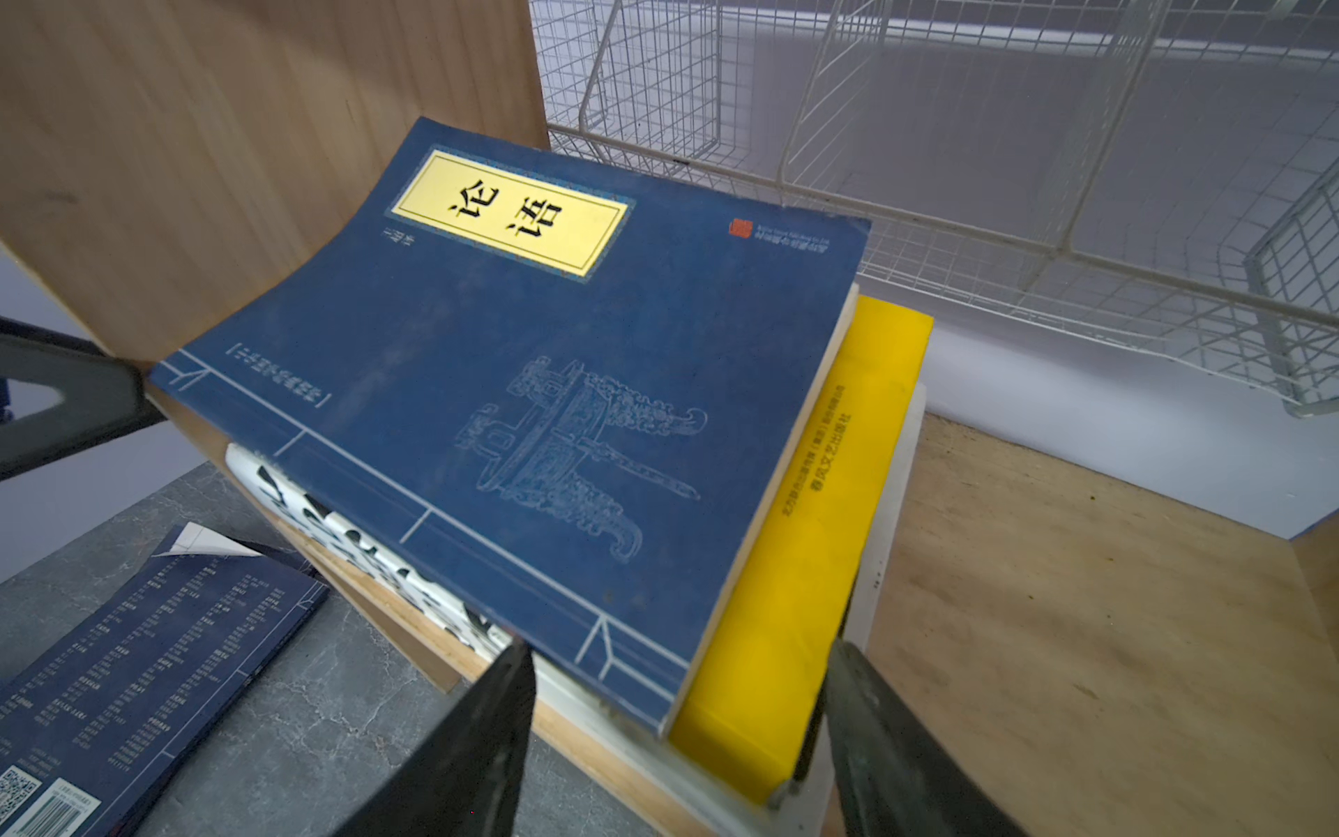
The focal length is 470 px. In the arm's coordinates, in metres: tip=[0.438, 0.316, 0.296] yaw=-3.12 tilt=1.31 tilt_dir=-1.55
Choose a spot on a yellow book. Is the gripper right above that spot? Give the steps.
Yellow book: pixel (741, 725)
Going straight down, the gripper lands at: (670, 671)
Gap right in the picture ~ 0.014 m
Gap up in the picture ~ -0.008 m
Picture right, in the arm's axes = (cos(yaw), sin(yaw)) = (cos(-3.12), sin(-3.12)) = (-1.000, -0.022)
Picture up, in the arm's axes = (-sin(yaw), cos(yaw)) = (0.022, -1.000)
Move = gap right * picture right + gap up * picture up = 0.014 * (-1.000, -0.022) + (-0.008) * (0.022, -1.000) = (-0.014, 0.008) m
Goal = tip + move = (0.438, 0.316) + (-0.014, 0.008) = (0.424, 0.324) m
Distance to move = sqrt((-0.014)**2 + 0.008**2) = 0.016 m
Lined up (within 0.02 m)? 0.016 < 0.02, so yes
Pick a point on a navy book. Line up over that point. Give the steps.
Navy book: pixel (527, 376)
Going straight down, the gripper lands at: (670, 671)
Gap right in the picture ~ -0.040 m
Gap up in the picture ~ 0.066 m
Picture right, in the arm's axes = (cos(yaw), sin(yaw)) = (cos(-3.12), sin(-3.12)) = (-1.000, -0.022)
Picture up, in the arm's axes = (-sin(yaw), cos(yaw)) = (0.022, -1.000)
Move = gap right * picture right + gap up * picture up = -0.040 * (-1.000, -0.022) + 0.066 * (0.022, -1.000) = (0.041, -0.065) m
Goal = tip + move = (0.438, 0.316) + (0.041, -0.065) = (0.479, 0.251) m
Distance to move = sqrt(0.041**2 + (-0.065)**2) = 0.077 m
Lined up before the move (within 0.02 m)? 0.077 >= 0.02, so no
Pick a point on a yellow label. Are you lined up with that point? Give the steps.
Yellow label: pixel (513, 213)
Going straight down, the gripper lands at: (670, 671)
Gap right in the picture ~ -0.054 m
Gap up in the picture ~ 0.128 m
Picture right, in the arm's axes = (cos(yaw), sin(yaw)) = (cos(-3.12), sin(-3.12)) = (-1.000, -0.022)
Picture up, in the arm's axes = (-sin(yaw), cos(yaw)) = (0.022, -1.000)
Move = gap right * picture right + gap up * picture up = -0.054 * (-1.000, -0.022) + 0.128 * (0.022, -1.000) = (0.057, -0.127) m
Goal = tip + move = (0.438, 0.316) + (0.057, -0.127) = (0.495, 0.189) m
Distance to move = sqrt(0.057**2 + (-0.127)**2) = 0.139 m
Lined up (within 0.02 m)? 0.139 >= 0.02, so no
